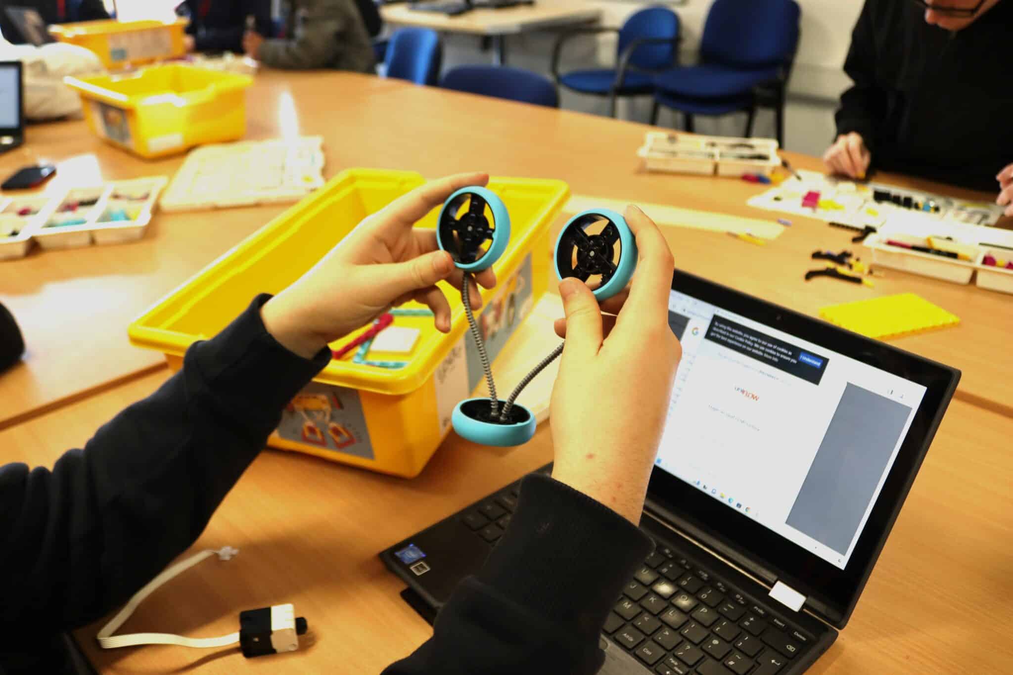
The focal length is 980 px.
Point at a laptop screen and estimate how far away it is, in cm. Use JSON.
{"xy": [790, 440], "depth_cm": 66.0}
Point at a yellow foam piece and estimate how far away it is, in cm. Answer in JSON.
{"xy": [890, 316], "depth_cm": 99.5}
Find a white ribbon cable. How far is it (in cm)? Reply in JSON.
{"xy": [164, 637], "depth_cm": 65.3}
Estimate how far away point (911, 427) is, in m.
0.600
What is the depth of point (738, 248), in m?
1.171
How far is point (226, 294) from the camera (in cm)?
94.0
